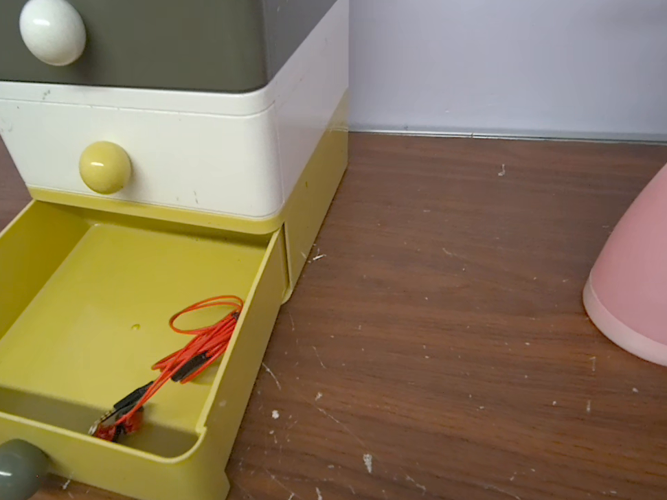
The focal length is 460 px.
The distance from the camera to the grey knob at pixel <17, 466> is 22.7 centimeters.
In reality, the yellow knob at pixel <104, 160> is 2.9 centimeters wide.
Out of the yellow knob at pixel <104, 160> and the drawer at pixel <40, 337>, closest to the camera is the yellow knob.
